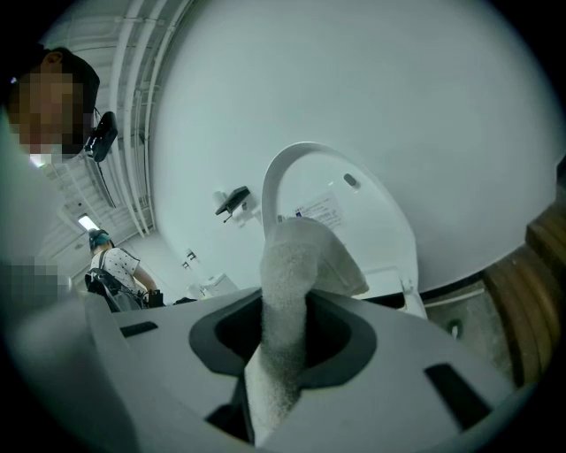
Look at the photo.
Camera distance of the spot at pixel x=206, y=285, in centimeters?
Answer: 95.5 cm
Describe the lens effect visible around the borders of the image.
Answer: Fisheye distortion with dark, vignetted corners.
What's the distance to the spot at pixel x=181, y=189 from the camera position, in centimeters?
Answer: 117.6 cm
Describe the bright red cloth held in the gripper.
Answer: The cloth in the gripper is white or off-white, not bright red.
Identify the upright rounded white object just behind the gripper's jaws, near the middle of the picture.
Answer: It is a raised toilet lid with a label on it.
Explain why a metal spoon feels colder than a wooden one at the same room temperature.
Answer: Metal conducts heat away from your hand faster than wood does.
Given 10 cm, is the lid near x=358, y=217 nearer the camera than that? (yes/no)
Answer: no
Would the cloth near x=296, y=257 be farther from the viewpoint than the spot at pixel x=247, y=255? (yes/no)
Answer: no
